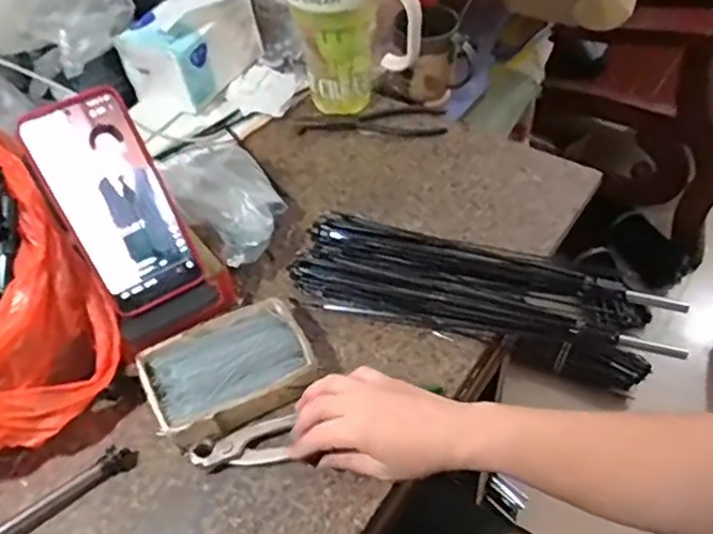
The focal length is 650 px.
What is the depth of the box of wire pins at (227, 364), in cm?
53.5
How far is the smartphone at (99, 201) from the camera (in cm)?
49.7
